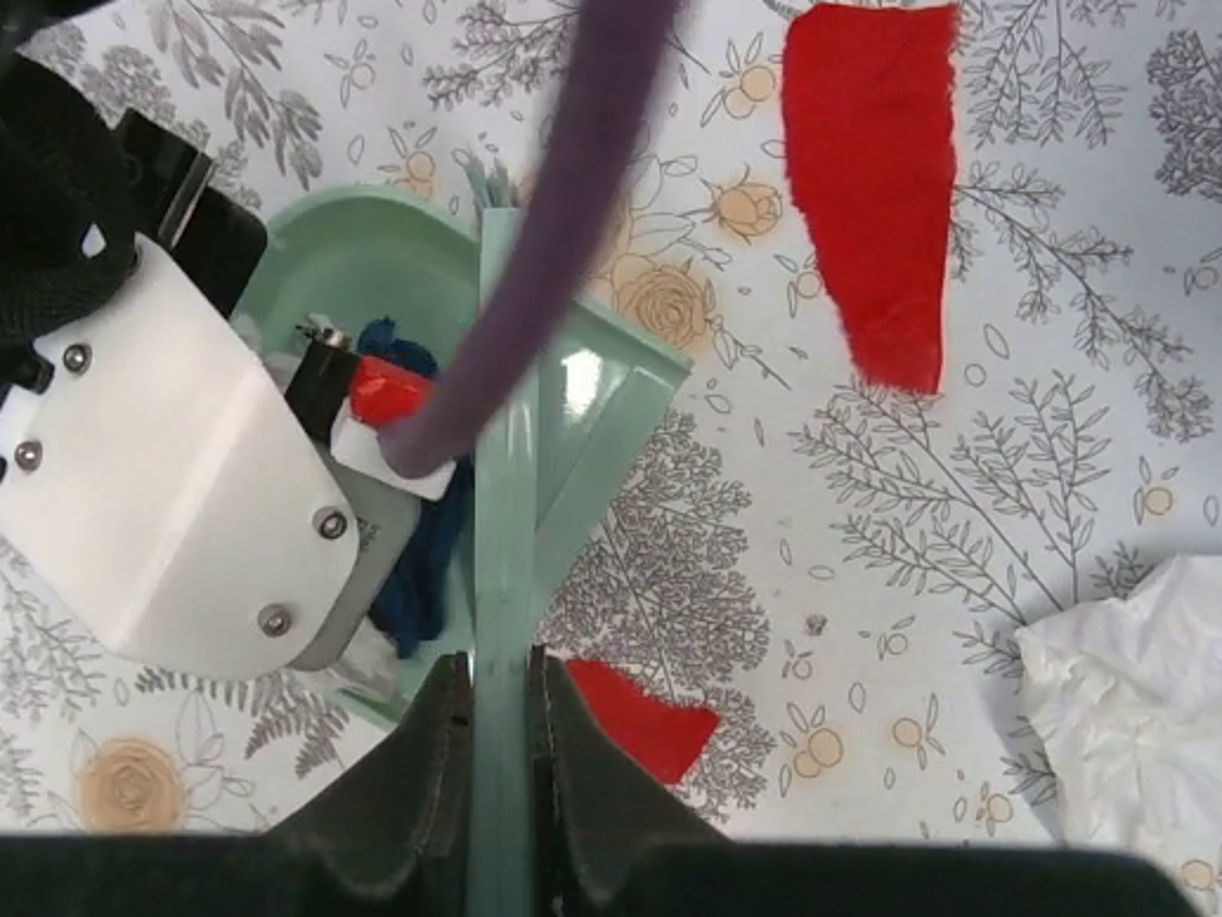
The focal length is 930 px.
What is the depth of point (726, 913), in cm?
3.2
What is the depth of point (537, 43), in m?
0.29
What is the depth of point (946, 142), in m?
0.27
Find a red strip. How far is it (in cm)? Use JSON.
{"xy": [868, 95], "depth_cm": 27.4}
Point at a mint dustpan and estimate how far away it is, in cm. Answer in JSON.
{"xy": [358, 256], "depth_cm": 28.2}
